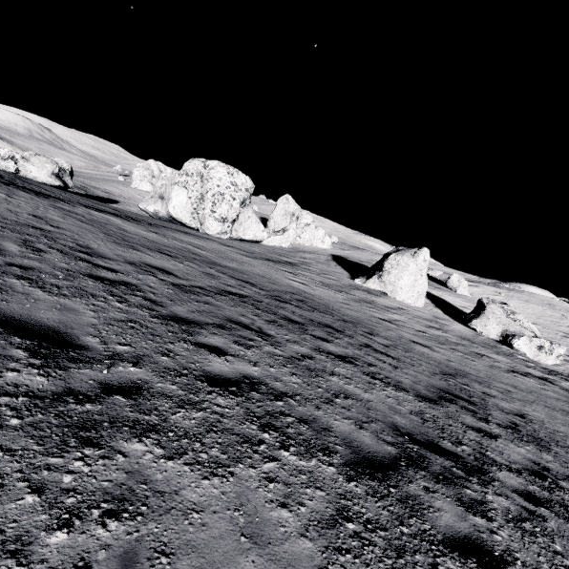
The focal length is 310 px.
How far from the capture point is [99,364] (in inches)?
142

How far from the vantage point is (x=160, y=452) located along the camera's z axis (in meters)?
2.69

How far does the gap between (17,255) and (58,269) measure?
84cm

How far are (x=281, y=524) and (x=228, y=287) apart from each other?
8.49 m

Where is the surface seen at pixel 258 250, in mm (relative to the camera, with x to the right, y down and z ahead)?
(-2530, -3249, 29381)

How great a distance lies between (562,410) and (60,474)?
50.7 ft

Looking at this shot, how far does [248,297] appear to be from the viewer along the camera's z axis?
1026 cm

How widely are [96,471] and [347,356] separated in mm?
6443

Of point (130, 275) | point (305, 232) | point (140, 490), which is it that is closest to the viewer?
point (140, 490)

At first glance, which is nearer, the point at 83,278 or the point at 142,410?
the point at 142,410

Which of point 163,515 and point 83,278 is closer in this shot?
point 163,515

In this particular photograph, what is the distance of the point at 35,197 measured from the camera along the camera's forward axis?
14236mm

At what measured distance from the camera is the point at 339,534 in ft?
8.46

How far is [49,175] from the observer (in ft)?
92.3

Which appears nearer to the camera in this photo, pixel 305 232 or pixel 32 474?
pixel 32 474

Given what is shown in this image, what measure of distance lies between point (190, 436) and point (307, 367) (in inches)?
136

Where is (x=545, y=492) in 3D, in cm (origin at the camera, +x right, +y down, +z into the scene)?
(413, 329, 488)

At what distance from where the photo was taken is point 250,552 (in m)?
2.14

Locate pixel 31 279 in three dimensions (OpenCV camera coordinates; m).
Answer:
(-4.38, -0.09, 5.22)

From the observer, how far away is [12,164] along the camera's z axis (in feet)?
84.1

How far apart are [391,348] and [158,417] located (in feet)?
31.1

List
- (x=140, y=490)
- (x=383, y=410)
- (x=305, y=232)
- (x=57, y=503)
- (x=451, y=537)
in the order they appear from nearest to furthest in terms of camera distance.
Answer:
(x=57, y=503), (x=140, y=490), (x=451, y=537), (x=383, y=410), (x=305, y=232)

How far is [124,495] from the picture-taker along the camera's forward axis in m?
2.18
